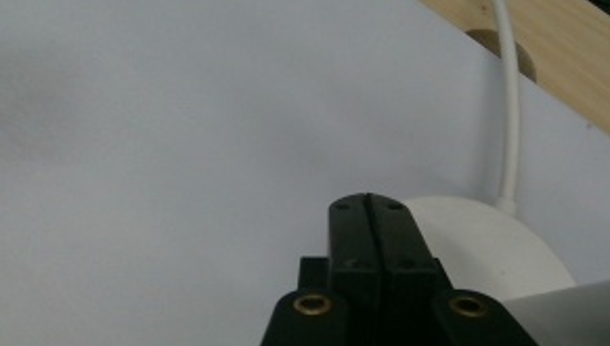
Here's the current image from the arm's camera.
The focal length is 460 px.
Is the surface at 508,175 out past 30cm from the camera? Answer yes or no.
No.
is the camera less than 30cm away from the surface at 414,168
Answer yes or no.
Yes.
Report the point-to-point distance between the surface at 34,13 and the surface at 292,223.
approx 14cm
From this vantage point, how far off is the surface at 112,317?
Maybe 16cm.
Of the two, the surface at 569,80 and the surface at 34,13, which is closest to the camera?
I'd say the surface at 34,13.
